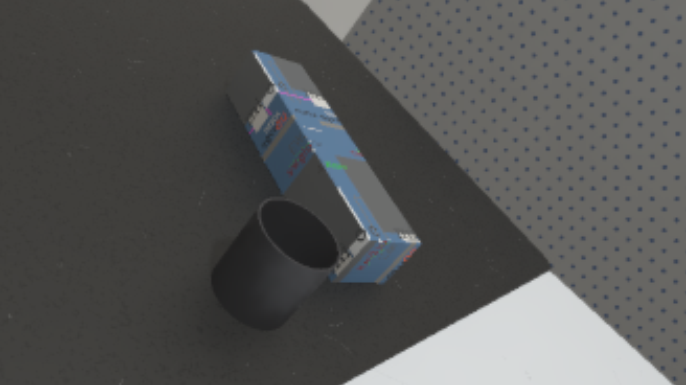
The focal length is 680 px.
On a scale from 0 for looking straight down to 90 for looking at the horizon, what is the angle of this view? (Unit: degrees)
63

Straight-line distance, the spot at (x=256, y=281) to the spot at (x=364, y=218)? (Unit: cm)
8.6

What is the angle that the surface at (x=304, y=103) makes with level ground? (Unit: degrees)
0

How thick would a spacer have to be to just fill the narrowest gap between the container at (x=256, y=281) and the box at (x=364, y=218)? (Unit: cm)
3.5

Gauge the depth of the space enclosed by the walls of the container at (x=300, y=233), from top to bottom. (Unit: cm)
3.6

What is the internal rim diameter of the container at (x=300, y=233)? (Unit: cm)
3.9

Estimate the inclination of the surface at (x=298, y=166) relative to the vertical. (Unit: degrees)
0

